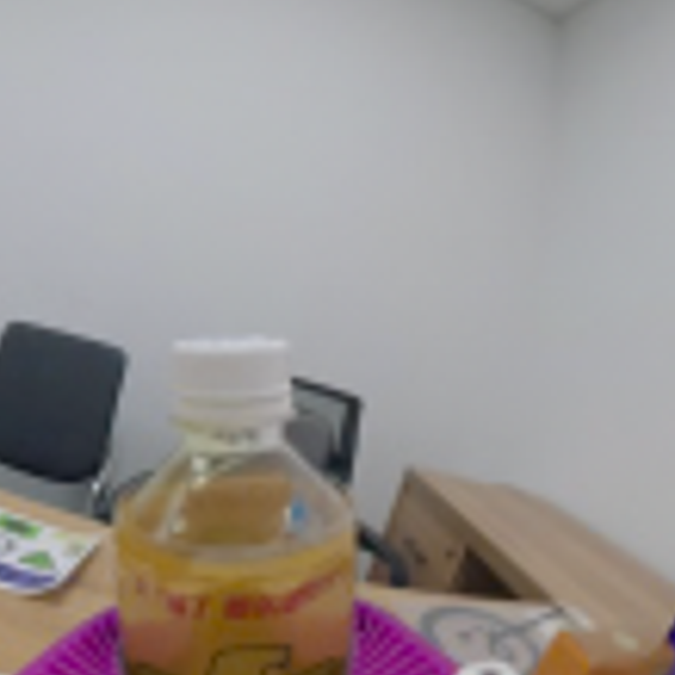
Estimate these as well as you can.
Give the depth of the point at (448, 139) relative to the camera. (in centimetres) Close to 174.7 cm.
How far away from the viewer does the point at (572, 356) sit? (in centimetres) About 156.4 cm.
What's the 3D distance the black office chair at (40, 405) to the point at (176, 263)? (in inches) ~22.3 in
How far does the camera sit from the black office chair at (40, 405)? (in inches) Around 49.8 in.
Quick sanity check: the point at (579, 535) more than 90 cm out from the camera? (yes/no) yes
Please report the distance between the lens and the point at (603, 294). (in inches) Approximately 58.3 in.
